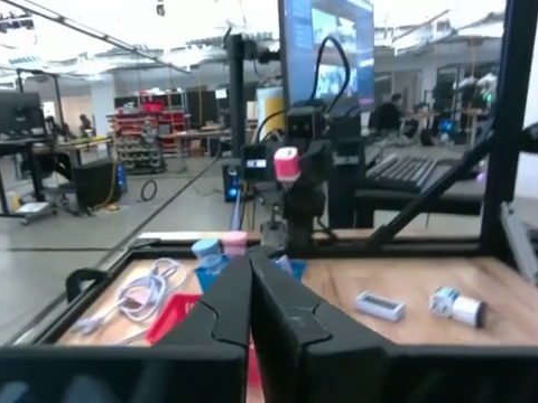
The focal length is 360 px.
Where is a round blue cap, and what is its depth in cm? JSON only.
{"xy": [206, 246], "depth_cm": 56.9}
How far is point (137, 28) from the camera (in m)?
4.841
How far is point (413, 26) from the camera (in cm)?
448.6
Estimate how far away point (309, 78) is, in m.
1.059
